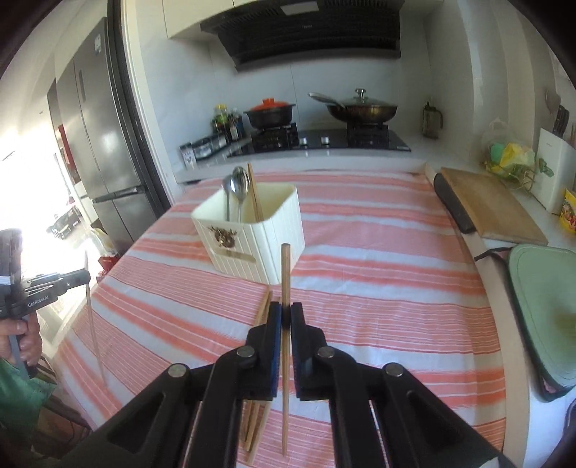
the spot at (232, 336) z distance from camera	12 in
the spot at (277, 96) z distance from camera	42 in
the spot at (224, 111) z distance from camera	43 in
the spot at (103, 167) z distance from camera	36 in
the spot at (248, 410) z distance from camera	8 in
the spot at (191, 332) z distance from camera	12 in
